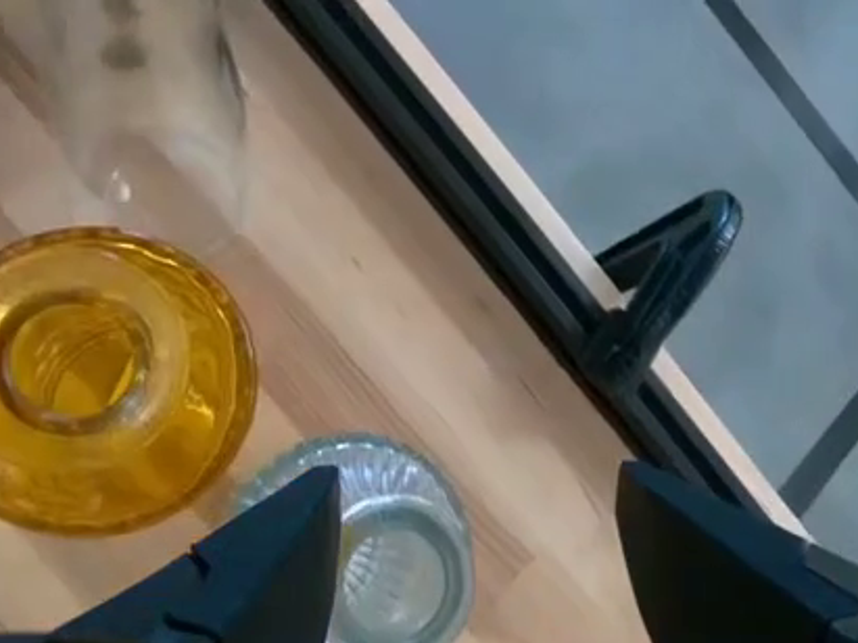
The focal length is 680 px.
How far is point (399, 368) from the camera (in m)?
0.257
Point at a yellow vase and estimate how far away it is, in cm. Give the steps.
Position in the image: (86, 364)
Endpoints: (86, 228), (86, 533)
Apparent span = 533 - 228 = 305 px
Real span: about 7.0 cm
Depth = focal length * real span / apparent span = 680 * 7.0 / 305 = 15.6 cm
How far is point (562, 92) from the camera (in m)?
1.331
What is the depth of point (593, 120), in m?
1.344
